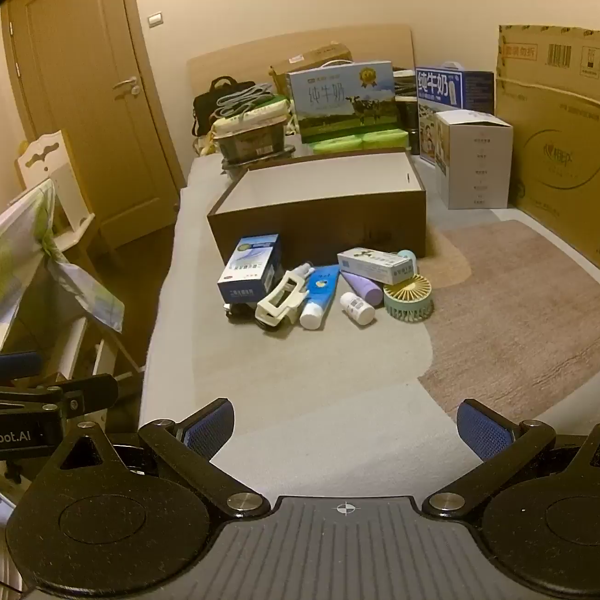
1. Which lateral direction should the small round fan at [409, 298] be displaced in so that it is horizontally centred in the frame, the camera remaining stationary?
left
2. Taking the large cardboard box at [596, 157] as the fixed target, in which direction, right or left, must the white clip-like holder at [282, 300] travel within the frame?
right
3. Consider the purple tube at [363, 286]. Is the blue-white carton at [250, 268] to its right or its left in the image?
left
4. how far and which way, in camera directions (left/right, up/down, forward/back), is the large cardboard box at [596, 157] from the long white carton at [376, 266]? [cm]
35.4 cm to the right, 18.6 cm up, 5.0 cm back
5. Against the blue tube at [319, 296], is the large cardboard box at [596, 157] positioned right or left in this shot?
right
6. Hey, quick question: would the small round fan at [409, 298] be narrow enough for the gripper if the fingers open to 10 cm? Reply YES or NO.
YES
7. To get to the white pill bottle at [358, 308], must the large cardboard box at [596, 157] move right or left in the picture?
left
